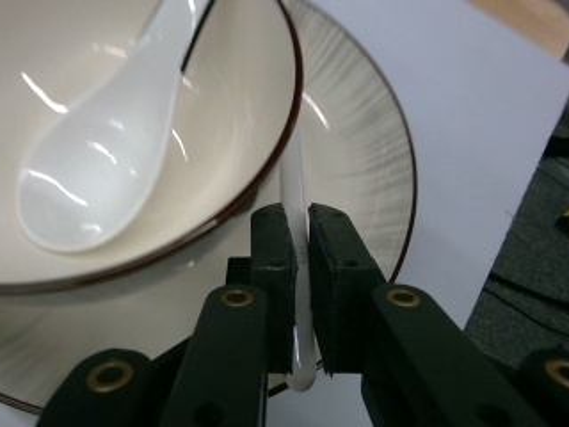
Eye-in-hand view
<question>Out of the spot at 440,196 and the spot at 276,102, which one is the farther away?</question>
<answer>Farther: the spot at 440,196</answer>
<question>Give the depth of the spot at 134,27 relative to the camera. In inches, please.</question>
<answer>Close to 4.9 inches.</answer>
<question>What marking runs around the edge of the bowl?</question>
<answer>A dark brown line runs around the bowl's rim.</answer>
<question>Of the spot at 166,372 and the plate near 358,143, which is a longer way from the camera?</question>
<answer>The plate near 358,143, I'd say.</answer>
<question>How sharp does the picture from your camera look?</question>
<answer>Slightly soft and blurry</answer>
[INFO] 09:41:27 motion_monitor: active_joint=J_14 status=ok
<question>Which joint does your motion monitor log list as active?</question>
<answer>The log lists J_14 as the active joint.</answer>
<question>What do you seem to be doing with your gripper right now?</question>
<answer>I seem to be gripping a thin white rod-like object, either picking it up or putting it down by the dishes.</answer>
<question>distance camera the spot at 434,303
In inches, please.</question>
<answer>2.7 inches, roughly.</answer>
